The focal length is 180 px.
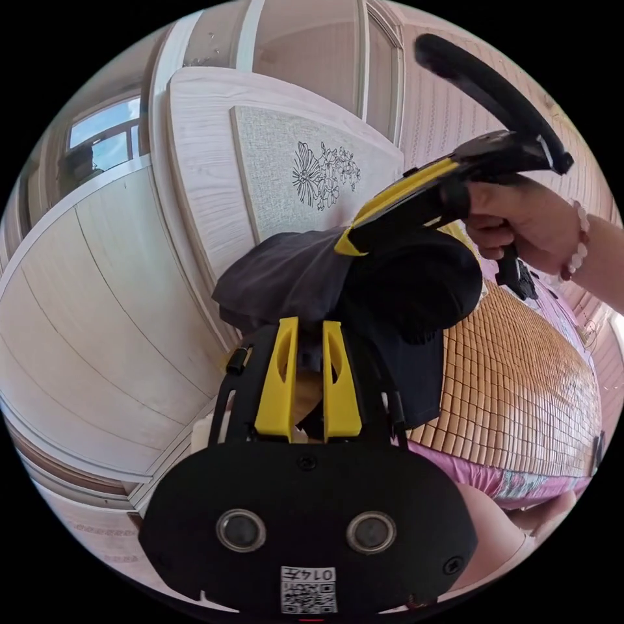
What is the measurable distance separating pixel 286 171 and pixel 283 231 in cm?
14.2

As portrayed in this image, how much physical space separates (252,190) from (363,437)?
0.40 metres

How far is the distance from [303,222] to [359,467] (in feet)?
1.66

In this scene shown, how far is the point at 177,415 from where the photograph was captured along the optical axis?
0.54m

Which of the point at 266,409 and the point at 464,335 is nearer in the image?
the point at 266,409

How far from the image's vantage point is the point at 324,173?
42.8 centimetres

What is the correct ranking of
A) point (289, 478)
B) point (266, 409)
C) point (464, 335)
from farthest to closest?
1. point (464, 335)
2. point (266, 409)
3. point (289, 478)

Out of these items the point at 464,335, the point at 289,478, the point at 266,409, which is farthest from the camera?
the point at 464,335

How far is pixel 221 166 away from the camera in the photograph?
0.730 ft

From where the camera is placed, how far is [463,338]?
0.42 metres

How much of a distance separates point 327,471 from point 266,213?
421mm

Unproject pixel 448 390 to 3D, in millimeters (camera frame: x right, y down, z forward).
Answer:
(293, 160, 320)

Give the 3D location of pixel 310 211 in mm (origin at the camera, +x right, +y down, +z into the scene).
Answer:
(-14, -289, 452)

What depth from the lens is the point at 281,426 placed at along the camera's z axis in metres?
0.06

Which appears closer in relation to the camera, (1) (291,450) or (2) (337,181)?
(1) (291,450)

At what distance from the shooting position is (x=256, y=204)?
31.8cm

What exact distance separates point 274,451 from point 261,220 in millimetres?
402

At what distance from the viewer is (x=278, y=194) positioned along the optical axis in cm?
34.5

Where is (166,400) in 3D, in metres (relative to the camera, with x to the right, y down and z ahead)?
(-0.526, 0.293, 0.475)

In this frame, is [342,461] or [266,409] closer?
[342,461]

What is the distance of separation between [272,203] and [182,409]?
77.4cm

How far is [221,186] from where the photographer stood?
0.25 m

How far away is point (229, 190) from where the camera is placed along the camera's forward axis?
263mm
